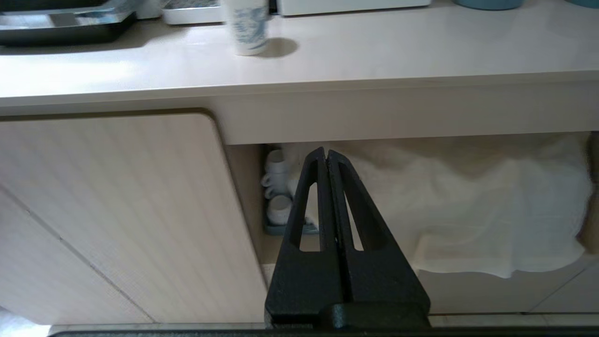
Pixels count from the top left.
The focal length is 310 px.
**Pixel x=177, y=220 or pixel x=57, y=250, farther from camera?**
The more distant is pixel x=57, y=250.

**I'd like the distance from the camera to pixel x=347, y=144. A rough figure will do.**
I'd say 29 inches.

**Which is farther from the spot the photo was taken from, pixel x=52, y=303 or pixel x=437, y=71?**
It would be pixel x=52, y=303.

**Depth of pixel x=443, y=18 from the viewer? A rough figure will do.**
That's 21 inches.

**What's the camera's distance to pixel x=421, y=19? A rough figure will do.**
Maybe 21 inches.

